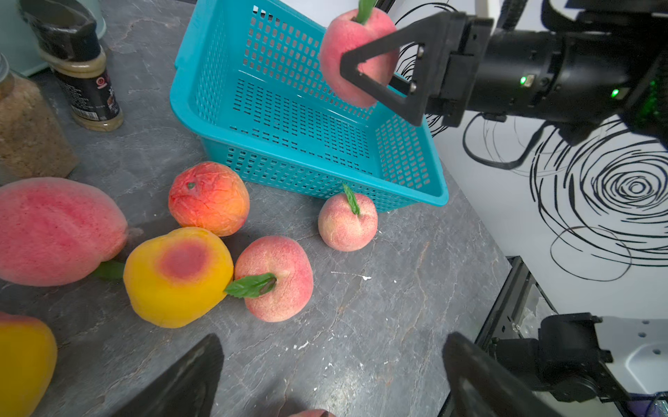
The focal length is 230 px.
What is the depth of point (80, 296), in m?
0.193
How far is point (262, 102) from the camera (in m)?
0.381
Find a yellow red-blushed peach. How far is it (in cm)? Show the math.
Location: (176, 278)
Edges: (163, 235), (195, 319)
Size in the image = √((195 - 163)² + (319 - 235)²) = 90 px
Actual size ≈ 6.8 cm
Depth = focal length × actual size / size in the image = 230 × 6.8 / 90 = 17.4 cm
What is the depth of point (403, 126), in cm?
43.5
